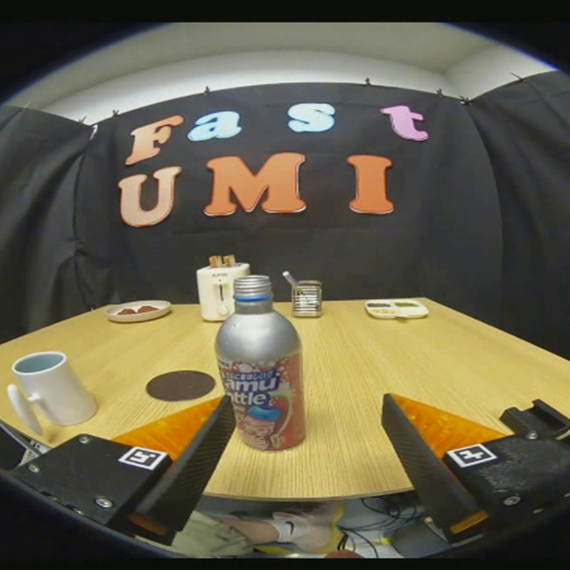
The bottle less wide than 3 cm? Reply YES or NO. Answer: NO
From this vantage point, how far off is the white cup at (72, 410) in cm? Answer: about 21.7 cm
